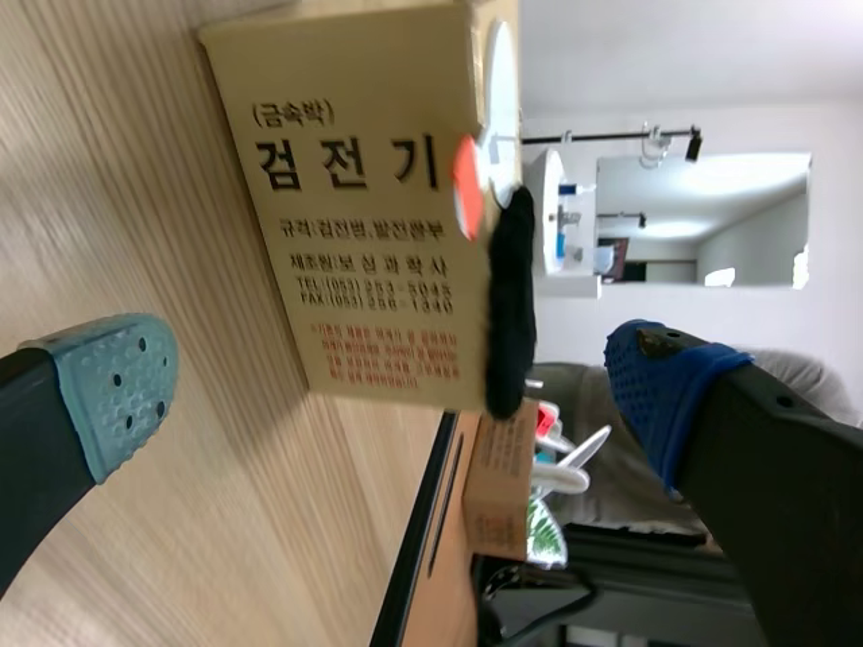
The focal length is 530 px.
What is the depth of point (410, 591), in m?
0.469
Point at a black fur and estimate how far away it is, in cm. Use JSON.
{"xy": [510, 250], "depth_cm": 21.0}
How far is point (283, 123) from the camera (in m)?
0.198
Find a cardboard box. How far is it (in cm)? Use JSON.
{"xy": [495, 495], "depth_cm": 66.2}
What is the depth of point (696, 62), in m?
1.926
